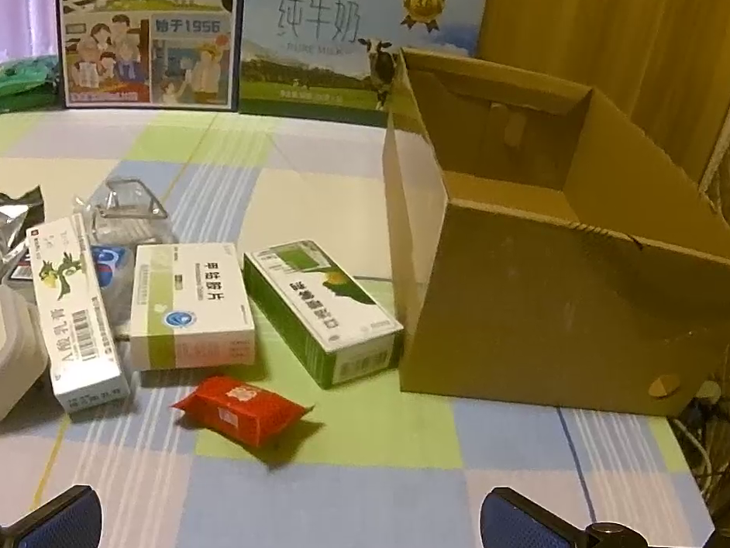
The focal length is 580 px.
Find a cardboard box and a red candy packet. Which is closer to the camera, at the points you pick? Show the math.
Cardboard box: at (191, 318), depth: about 32.3 cm
Red candy packet: at (247, 412), depth: about 28.6 cm
Compare the depths: 28.6 < 32.3
Answer: red candy packet
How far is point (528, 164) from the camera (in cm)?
55.4
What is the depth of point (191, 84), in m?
0.626
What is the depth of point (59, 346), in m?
0.300
